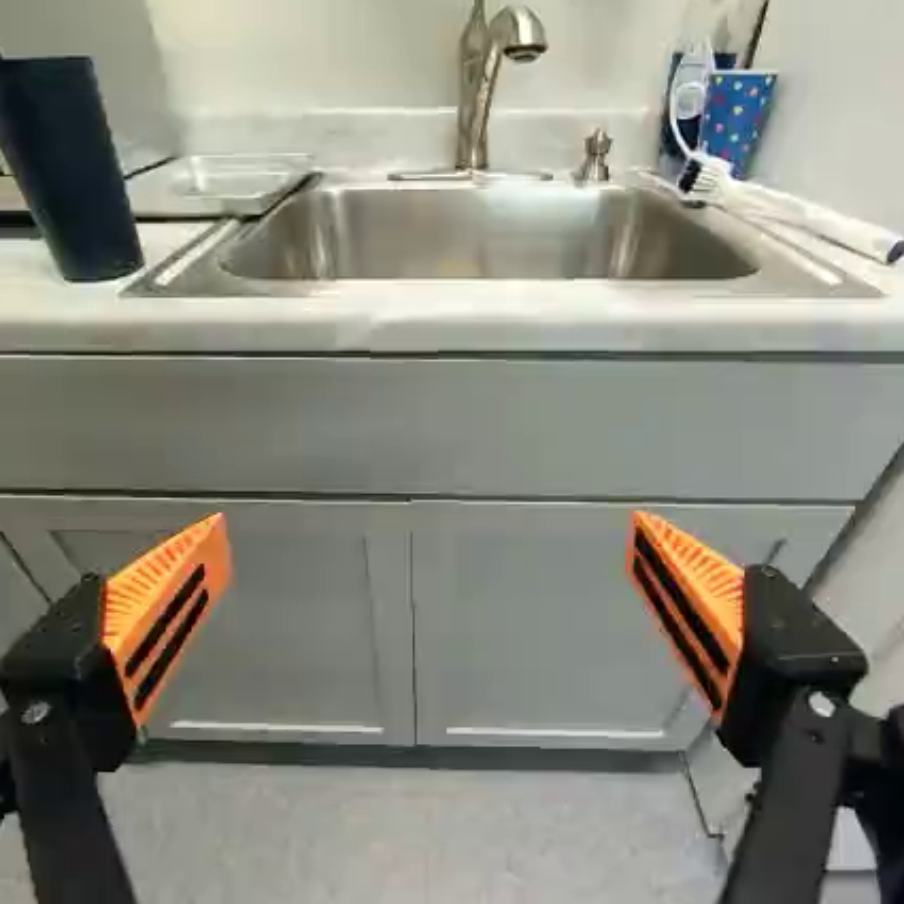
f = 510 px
Let's figure out how wide the dark tumbler-like cup near [67, 171] is.
Answer: 0.079 metres
Can you tell how far the dark tumbler-like cup near [67, 171] is from the camera?
Answer: 0.402 metres
